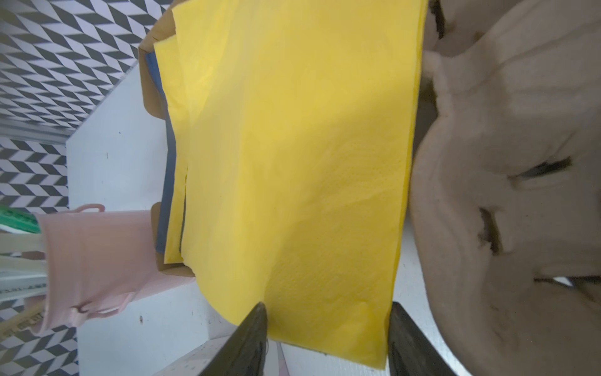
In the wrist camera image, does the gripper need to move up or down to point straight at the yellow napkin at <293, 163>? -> Up
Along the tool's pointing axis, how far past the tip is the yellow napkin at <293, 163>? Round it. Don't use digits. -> Three centimetres
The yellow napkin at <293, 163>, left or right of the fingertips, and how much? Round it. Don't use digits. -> One centimetre left
